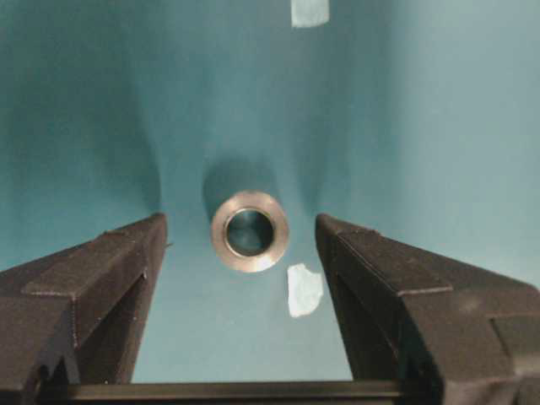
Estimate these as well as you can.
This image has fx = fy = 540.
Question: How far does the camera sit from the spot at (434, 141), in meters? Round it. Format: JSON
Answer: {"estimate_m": 0.17}

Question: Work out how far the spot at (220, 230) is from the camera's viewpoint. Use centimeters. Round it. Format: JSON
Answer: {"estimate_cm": 16}

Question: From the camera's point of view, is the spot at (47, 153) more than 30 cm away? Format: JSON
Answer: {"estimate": false}

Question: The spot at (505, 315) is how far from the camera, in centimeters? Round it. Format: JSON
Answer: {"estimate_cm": 9}

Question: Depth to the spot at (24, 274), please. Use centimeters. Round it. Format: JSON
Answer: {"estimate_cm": 10}

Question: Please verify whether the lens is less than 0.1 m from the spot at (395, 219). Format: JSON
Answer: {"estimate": false}

